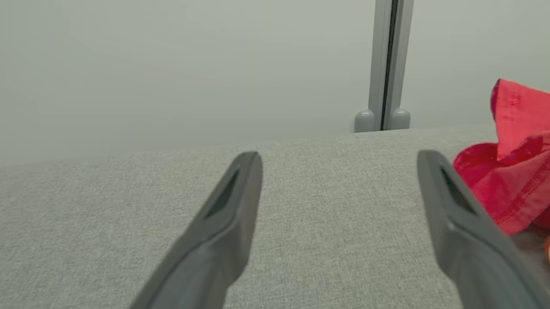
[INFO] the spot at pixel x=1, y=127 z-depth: 731 millimeters
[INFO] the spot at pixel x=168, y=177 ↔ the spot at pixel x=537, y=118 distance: 317 millimeters
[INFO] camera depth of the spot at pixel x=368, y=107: 743 millimeters
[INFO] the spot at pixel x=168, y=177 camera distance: 369 millimeters
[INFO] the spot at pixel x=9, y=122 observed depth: 727 millimeters
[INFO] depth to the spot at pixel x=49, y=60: 674 millimeters
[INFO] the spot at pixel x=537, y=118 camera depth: 281 millimeters
